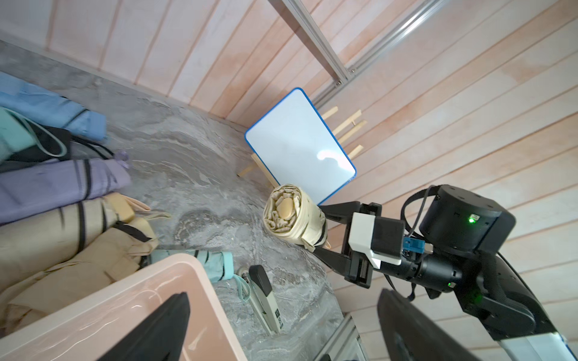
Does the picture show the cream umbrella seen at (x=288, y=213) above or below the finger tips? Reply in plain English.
In the picture, the cream umbrella seen at (x=288, y=213) is above the finger tips.
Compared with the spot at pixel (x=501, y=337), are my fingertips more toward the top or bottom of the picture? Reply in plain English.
The fingertips are closer to the top edge than the spot at pixel (x=501, y=337).
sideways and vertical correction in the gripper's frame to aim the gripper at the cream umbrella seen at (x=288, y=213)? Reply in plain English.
You'd move 0.004 meters to the right and 0.036 meters down.
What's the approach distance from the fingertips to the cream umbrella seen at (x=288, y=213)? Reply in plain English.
0.119 meters.
